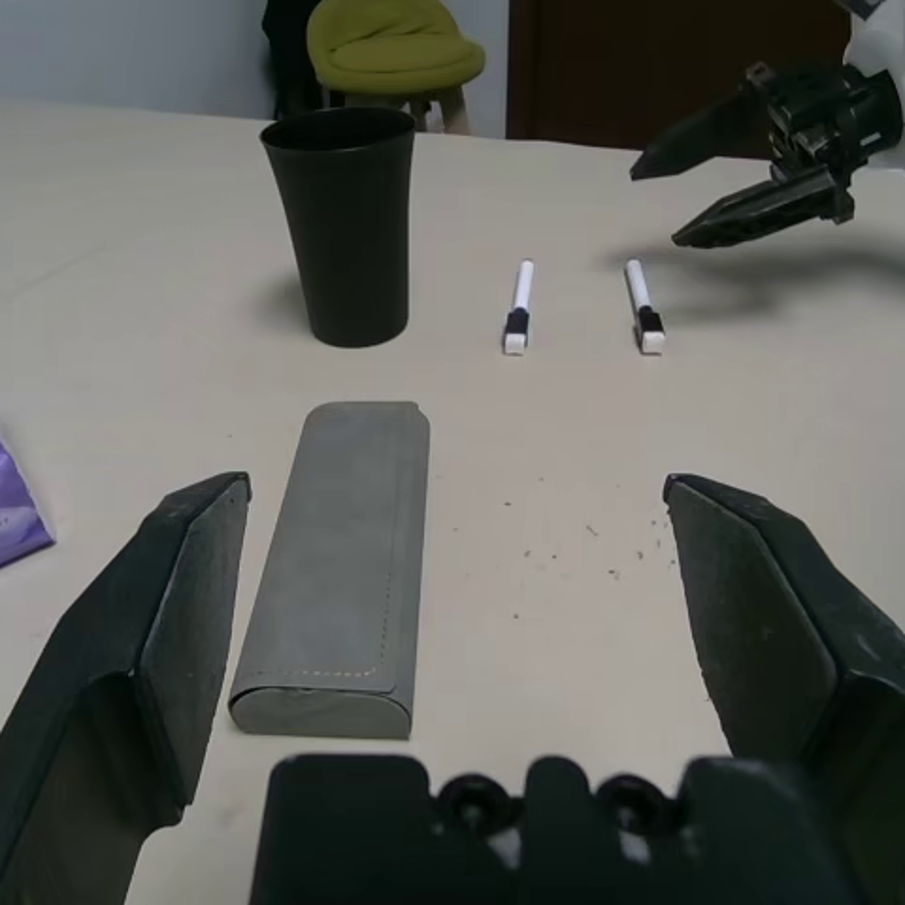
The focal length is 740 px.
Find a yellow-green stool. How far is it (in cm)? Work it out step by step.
Pixel: (381, 51)
Edge pixels: (313, 66), (483, 66)
Size in the image = 483 - 313 = 170 px
True size ≈ 37.6 cm
Distance from the camera = focal length * true size / size in the image = 740 * 37.6 / 170 = 163.7 cm
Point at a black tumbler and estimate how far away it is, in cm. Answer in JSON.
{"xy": [340, 161], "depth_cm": 35.7}
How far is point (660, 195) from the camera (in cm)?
59.5
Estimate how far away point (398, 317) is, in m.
0.435
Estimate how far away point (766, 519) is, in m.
0.097
